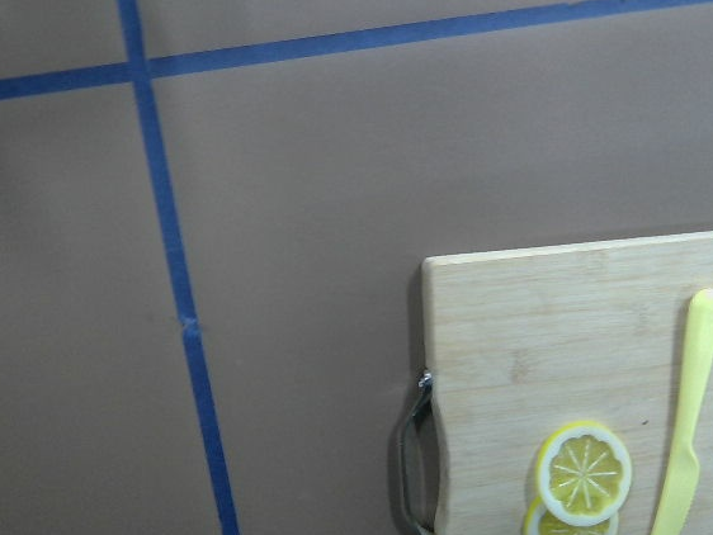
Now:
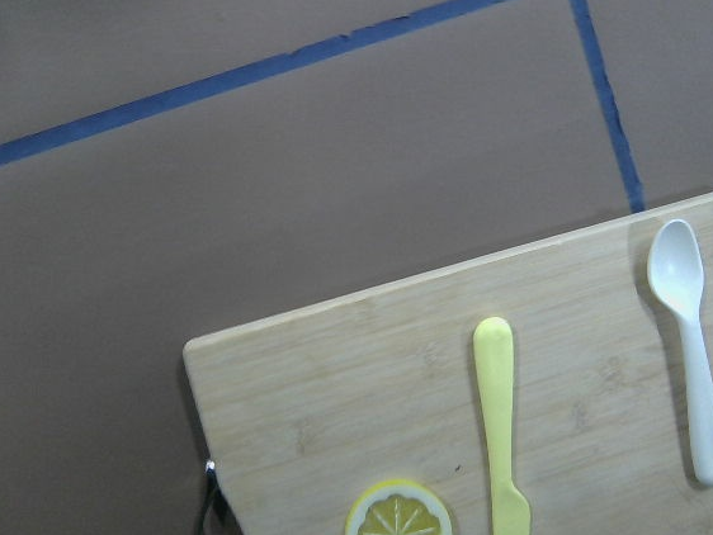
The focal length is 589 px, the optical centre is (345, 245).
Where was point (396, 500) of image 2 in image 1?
[588, 440]
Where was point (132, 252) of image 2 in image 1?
[393, 165]
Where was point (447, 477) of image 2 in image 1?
[634, 428]
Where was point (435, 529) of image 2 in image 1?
[617, 473]
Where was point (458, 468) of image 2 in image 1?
[646, 422]
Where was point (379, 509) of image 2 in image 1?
[572, 445]
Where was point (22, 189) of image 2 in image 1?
[308, 85]
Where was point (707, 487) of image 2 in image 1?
out of view
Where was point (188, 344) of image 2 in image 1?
[433, 259]
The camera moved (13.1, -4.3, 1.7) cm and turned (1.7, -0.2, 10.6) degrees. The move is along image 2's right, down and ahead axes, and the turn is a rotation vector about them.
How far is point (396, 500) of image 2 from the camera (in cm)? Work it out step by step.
Same point in image 1: (588, 440)
Lens distortion: small
Corrected for the turn = (588, 440) rotated by (-1.7, 0.2, -10.6) degrees = (626, 411)
Parallax in x = 626 - 396 = 230 px
Pixels from centre = 626 - 345 = 281 px
Depth = (focal length * move right - pixels from centre * move ahead) / parallax = (589 * 13.1 - 281 * 1.7) / 230 = (7715.9 - 477.7) / 230 = 7238.2 / 230 = 31.5 cm
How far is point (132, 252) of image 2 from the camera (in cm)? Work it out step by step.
Same point in image 1: (393, 165)
Lens distortion: small
Corrected for the turn = (393, 165) rotated by (-1.7, 0.2, -10.6) degrees = (381, 175)
Parallax in x = 381 - 132 = 249 px
Pixels from centre = 381 - 345 = 36 px
Depth = (focal length * move right - pixels from centre * move ahead) / parallax = (589 * 13.1 - 36 * 1.7) / 249 = (7715.9 - 61.2) / 249 = 7654.7 / 249 = 30.7 cm
